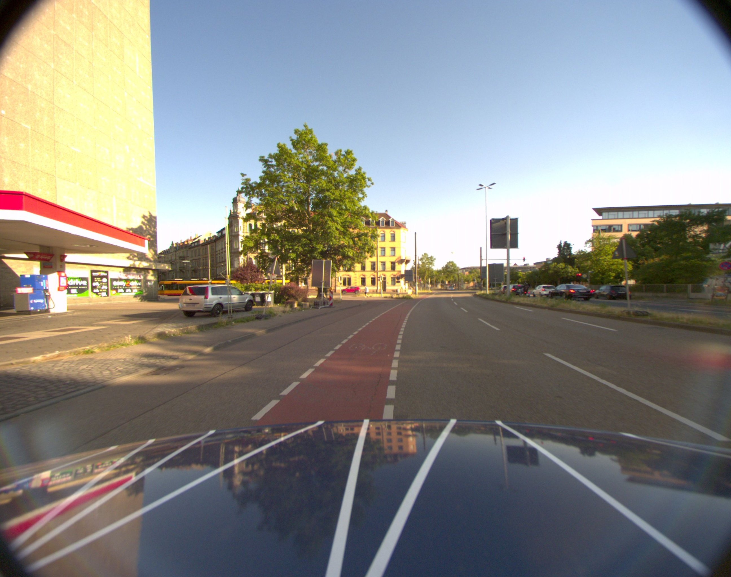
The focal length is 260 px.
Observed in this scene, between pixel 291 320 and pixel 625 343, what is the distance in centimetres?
1205

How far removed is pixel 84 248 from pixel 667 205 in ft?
360

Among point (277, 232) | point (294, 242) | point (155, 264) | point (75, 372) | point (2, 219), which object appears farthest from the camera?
point (155, 264)

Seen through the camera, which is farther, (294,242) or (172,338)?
(294,242)

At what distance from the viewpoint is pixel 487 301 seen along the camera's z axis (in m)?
23.2

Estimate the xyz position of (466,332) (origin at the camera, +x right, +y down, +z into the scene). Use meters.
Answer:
(3.42, 1.40, 8.85)

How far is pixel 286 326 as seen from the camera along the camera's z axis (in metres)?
11.0

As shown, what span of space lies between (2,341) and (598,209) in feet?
330

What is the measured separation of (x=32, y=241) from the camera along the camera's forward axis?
11075 millimetres

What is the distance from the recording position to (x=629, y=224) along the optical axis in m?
68.1

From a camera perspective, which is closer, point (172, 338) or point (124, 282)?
point (172, 338)

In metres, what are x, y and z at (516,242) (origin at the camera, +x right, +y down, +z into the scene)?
(13.30, -4.34, 22.88)

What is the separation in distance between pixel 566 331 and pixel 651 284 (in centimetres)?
3056

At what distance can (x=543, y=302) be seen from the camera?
16188 mm

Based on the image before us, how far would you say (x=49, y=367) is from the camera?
17.4ft

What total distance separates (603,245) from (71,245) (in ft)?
185

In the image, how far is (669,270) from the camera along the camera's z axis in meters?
25.5

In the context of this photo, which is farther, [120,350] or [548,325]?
[548,325]

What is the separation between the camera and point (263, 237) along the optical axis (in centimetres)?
2352

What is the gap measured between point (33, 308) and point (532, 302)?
90.2ft

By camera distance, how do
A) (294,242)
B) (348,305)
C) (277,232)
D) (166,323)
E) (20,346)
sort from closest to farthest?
(20,346) → (166,323) → (348,305) → (294,242) → (277,232)

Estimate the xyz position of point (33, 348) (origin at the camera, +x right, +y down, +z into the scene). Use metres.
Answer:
(-9.05, 1.57, 6.98)

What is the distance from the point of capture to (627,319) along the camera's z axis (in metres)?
9.45
